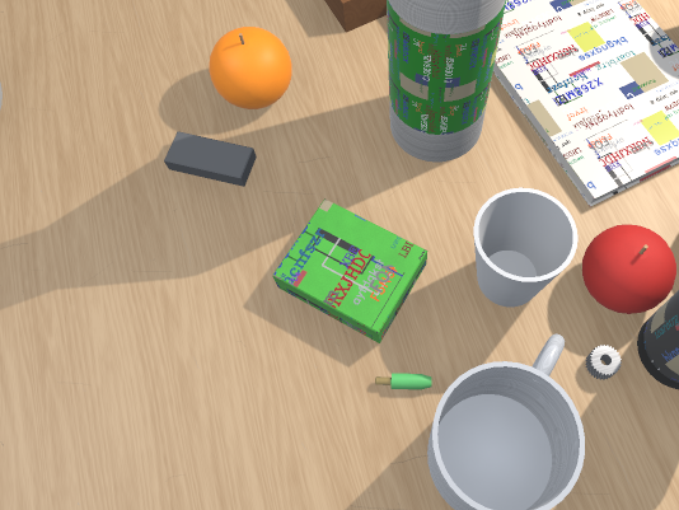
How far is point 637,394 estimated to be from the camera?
45.6cm

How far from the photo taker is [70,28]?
62.4 centimetres

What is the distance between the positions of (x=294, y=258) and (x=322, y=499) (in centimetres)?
16.1

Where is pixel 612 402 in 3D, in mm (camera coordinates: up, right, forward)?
(-100, 186, 456)

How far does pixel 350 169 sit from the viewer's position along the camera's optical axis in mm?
544

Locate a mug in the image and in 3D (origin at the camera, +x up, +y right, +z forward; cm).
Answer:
(506,440), at (-12.3, 11.1, 44.9)

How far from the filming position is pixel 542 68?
55.0 cm

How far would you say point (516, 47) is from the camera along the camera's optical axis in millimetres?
561

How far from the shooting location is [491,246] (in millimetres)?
488

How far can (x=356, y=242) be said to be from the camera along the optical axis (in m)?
0.49

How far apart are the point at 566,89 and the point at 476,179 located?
108 millimetres

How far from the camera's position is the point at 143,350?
0.50 metres

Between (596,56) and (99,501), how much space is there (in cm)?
50.0

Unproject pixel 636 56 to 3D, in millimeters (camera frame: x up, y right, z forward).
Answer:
(166, 248, 548)
